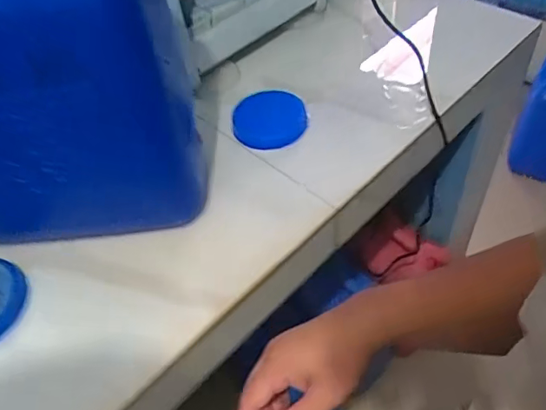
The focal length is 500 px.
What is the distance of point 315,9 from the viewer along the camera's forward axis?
99.7cm

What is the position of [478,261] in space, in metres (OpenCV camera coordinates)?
(0.199, 0.054, 0.488)

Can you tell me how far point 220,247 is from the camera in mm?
666

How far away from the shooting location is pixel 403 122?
2.758ft

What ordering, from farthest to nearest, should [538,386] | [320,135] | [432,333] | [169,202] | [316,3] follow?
[316,3] → [320,135] → [169,202] → [432,333] → [538,386]

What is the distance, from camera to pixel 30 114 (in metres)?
0.564

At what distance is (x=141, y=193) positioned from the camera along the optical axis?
680 millimetres

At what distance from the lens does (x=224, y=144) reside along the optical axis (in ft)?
2.569

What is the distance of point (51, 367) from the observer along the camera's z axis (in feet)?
1.887

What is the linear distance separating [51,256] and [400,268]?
2.554ft

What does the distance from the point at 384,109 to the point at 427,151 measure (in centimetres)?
10.4

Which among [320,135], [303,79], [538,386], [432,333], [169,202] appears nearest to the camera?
[538,386]

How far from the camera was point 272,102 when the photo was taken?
822 mm

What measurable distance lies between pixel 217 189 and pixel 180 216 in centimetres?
7.0

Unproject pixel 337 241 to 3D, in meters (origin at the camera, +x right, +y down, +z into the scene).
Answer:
(0.094, 0.052, 0.739)

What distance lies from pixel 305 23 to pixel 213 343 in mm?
682

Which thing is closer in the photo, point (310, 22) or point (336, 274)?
point (310, 22)

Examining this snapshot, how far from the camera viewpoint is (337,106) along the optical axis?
816mm

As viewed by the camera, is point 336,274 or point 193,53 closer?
point 193,53

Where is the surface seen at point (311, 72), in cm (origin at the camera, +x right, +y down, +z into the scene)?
(9.3, -32.1, 119.5)

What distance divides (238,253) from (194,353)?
13.1 centimetres

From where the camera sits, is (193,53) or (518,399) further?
(193,53)

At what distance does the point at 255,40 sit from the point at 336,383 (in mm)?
677
